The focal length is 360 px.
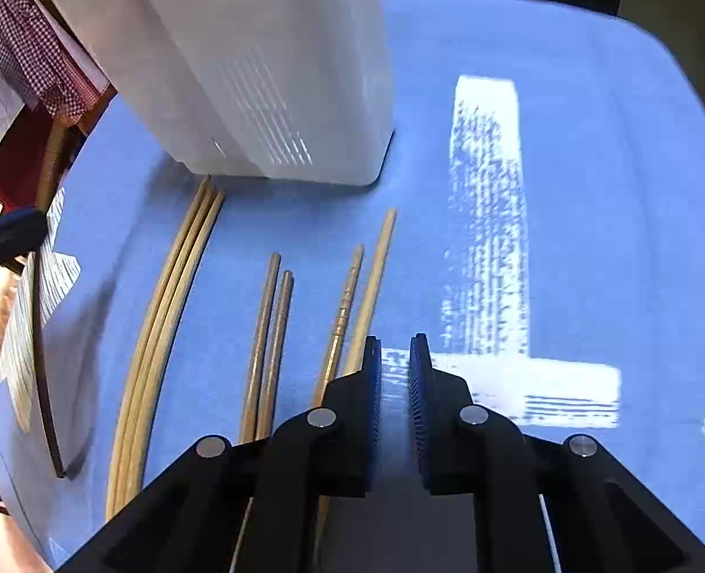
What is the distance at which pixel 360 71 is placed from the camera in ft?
0.375

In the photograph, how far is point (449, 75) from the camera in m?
0.199

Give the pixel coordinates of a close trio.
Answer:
(162,333)

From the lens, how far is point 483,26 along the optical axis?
217mm

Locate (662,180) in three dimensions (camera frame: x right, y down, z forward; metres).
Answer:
(0.178, -0.059, 0.140)

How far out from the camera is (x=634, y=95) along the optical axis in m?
0.164

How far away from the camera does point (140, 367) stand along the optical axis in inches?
6.44

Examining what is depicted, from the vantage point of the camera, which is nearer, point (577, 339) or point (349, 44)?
point (349, 44)

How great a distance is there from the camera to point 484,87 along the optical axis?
189 millimetres

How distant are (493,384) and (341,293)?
0.077m

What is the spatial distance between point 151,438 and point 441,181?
0.203 meters

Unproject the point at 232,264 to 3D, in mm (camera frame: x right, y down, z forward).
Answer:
(-63, -11, 179)

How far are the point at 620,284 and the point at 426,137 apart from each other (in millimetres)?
129

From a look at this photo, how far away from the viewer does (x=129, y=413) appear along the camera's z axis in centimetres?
15.7

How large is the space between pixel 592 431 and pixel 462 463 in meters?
0.091

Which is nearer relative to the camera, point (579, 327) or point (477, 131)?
point (579, 327)

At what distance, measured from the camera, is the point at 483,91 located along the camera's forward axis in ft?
0.616

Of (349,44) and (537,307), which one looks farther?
(537,307)

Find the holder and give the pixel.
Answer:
(254, 56)
